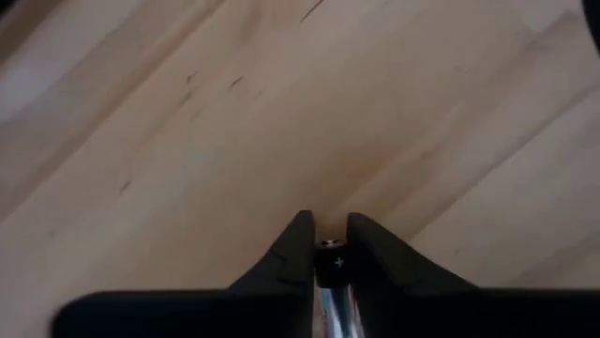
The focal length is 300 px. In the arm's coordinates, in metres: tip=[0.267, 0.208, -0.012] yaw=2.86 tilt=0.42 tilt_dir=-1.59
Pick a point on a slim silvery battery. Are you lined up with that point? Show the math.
Slim silvery battery: at (335, 283)
Going straight down, the gripper lands at: (330, 224)
Error right in the picture ≈ 0.001 m
Error up in the picture ≈ -0.015 m
Picture right, in the arm's axes = (cos(yaw), sin(yaw)) = (cos(2.86), sin(2.86)) = (-0.961, 0.278)
Picture up, in the arm's axes = (-sin(yaw), cos(yaw)) = (-0.278, -0.961)
Move = error right * picture right + error up * picture up = 0.001 * (-0.961, 0.278) + (-0.015) * (-0.278, -0.961) = (0.003, 0.015) m
New position = tip + move = (0.267, 0.208) + (0.003, 0.015) = (0.270, 0.223) m
Length of the move = sqrt(0.003^2 + 0.015^2) = 0.015 m
Lined up (within 0.02 m)? 0.015 < 0.02, so yes
